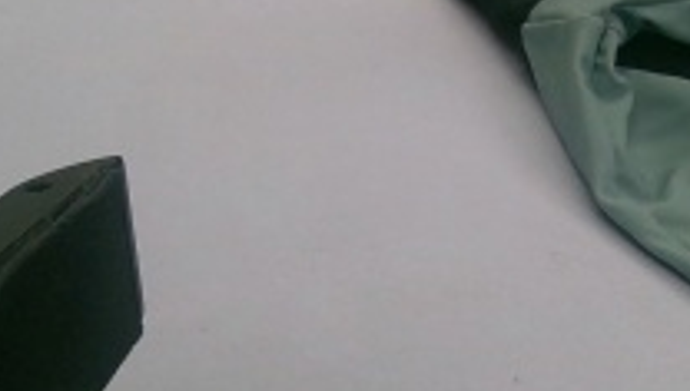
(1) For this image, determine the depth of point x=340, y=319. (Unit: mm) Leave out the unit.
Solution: 197
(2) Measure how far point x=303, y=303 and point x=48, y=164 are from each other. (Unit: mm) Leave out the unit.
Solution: 105
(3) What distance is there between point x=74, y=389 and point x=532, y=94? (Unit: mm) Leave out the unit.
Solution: 250
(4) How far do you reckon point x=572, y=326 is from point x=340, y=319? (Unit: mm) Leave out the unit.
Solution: 65
